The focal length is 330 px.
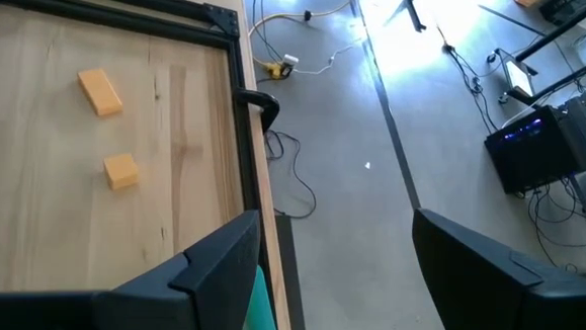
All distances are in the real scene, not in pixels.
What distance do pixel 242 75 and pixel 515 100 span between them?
10.938 ft

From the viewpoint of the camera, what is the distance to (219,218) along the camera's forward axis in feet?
1.476

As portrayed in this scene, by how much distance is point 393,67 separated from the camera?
2.349 m

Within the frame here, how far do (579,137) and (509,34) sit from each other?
217.7cm

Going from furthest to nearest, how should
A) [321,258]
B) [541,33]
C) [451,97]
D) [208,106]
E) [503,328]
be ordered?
[541,33] > [451,97] > [321,258] > [208,106] > [503,328]

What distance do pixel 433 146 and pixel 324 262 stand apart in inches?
48.18

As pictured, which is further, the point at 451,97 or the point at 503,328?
the point at 451,97

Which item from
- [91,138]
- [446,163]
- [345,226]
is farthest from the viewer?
[446,163]

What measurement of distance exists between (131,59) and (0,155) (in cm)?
20.4

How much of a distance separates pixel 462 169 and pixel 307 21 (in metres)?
1.447

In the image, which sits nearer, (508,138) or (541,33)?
(508,138)

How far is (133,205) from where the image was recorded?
409 millimetres

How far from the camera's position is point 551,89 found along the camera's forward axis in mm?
2813

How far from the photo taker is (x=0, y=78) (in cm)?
40.3

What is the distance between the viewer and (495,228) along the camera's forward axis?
2099 mm

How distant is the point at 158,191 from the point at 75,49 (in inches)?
9.08

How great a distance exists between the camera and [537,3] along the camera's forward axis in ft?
14.216

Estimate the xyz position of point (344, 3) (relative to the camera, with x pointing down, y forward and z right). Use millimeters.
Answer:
(-1204, 2425, 388)

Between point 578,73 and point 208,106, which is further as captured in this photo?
point 578,73

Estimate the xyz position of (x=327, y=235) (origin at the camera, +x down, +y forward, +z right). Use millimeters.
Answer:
(327, 1516, 162)

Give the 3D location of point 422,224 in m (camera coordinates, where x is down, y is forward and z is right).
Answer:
(0.018, 0.095, 0.039)

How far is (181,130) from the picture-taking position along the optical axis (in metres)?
0.479

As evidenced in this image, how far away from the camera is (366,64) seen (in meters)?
2.223
